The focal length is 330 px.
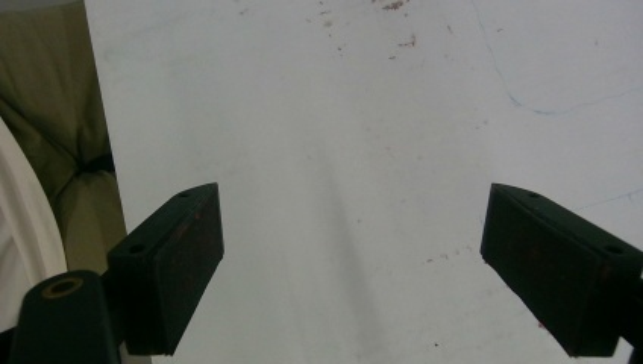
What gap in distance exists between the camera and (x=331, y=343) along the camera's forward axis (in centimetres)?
22.2

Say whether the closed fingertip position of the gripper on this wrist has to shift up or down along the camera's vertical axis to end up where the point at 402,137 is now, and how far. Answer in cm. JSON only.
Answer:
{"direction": "up", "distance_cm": 3.9}

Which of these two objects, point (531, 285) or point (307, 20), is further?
point (307, 20)

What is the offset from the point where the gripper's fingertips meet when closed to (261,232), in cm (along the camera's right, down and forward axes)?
(-5.1, 3.0, 12.1)

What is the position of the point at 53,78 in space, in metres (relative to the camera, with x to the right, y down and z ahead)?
(-0.280, -0.108, 0.343)

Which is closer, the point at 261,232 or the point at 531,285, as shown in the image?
the point at 531,285

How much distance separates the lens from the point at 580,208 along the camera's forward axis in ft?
0.764

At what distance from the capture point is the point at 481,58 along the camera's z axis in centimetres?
25.1

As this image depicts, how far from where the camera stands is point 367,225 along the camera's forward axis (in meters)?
0.233

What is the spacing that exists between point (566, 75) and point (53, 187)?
477mm

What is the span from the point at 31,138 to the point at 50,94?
0.177ft

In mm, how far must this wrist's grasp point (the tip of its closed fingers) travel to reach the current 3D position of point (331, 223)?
124

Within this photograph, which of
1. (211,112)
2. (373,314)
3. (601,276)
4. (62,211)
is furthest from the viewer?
(62,211)

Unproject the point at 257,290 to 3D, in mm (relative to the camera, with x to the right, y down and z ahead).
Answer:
(-44, 75, 228)

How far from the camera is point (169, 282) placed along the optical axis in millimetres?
68

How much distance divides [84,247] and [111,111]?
0.152 meters

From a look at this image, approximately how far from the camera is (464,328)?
22.2 cm

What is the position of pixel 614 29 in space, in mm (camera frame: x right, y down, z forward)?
(227, -117, 253)

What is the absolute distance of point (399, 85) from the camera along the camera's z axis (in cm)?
24.8

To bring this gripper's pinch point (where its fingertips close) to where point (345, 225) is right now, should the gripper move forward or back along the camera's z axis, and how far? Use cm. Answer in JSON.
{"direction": "forward", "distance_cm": 12.1}

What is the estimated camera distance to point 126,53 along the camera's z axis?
25.5 cm

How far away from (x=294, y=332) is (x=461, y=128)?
0.188m

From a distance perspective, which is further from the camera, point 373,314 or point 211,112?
point 211,112

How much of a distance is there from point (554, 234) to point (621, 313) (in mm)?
18

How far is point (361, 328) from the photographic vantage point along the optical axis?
223 mm

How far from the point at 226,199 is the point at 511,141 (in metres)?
0.212

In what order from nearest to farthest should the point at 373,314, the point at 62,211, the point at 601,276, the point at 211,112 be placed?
the point at 601,276 < the point at 373,314 < the point at 211,112 < the point at 62,211
